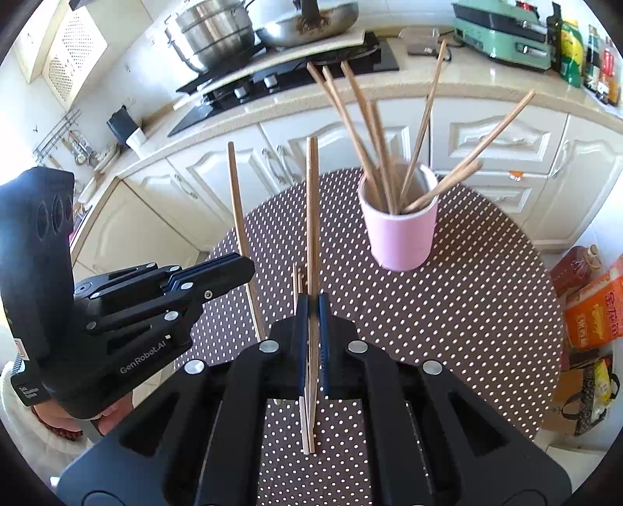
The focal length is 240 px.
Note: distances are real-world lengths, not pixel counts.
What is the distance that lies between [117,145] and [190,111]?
0.788 meters

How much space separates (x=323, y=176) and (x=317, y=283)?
32.9cm

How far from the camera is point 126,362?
6.6cm

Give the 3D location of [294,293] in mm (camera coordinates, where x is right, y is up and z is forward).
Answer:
(-24, -71, 312)

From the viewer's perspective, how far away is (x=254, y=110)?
505mm

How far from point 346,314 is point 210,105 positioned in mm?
802

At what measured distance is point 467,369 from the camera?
194 mm

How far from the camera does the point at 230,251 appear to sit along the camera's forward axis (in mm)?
396

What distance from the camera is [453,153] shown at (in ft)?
1.637

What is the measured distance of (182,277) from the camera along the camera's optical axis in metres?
0.131

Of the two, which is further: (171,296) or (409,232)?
(409,232)

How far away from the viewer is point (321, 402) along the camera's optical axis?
0.746 feet

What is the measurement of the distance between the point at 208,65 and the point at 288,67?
0.894 feet

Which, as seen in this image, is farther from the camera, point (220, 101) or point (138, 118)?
point (138, 118)

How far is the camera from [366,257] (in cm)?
31.2

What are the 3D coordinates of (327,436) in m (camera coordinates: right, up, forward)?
(0.016, -0.221, 0.201)

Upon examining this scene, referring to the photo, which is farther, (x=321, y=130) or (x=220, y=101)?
(x=220, y=101)

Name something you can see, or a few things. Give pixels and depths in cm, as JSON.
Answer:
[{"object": "pink cup", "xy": [400, 238], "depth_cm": 22.6}, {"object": "round brown dotted table", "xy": [448, 311], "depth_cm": 23.7}]
